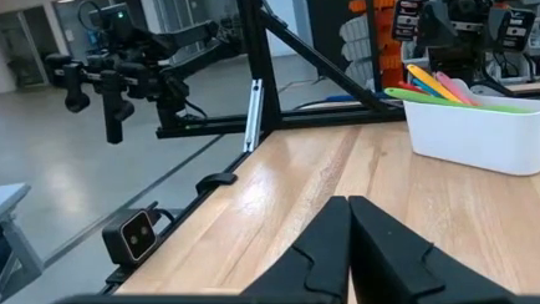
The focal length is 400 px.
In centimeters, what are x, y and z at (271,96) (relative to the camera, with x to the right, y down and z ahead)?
(0.6, -11.2, 81.6)

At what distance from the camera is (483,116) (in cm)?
46.6

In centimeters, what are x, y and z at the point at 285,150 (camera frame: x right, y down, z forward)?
(2.9, -0.4, 71.6)

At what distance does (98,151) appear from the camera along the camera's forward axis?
418.4cm

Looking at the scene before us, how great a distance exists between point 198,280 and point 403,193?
0.259 metres

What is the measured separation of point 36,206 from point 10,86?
120.70 inches

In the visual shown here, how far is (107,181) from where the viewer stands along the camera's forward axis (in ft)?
10.902

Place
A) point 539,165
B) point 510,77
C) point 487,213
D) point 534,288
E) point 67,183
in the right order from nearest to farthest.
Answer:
point 534,288 < point 487,213 < point 539,165 < point 510,77 < point 67,183

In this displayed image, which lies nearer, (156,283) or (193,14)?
(156,283)

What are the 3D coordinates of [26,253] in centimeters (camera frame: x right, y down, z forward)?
(-72.0, 30.1, 126.6)

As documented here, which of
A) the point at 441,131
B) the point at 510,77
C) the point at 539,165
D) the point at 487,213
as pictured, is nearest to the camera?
the point at 487,213

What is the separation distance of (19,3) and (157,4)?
1.661m

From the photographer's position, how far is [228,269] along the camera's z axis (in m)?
0.419

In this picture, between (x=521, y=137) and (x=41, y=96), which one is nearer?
(x=521, y=137)

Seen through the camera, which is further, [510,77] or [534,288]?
[510,77]

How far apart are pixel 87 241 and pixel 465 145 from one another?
2376mm

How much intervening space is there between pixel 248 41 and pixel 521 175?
525 mm

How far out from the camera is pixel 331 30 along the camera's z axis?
4284 millimetres

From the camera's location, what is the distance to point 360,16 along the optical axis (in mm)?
2688

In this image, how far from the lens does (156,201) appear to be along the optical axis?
277.6cm

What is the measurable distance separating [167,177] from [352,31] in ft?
5.677

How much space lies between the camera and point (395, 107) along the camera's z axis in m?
0.734

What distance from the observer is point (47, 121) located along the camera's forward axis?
545.3cm
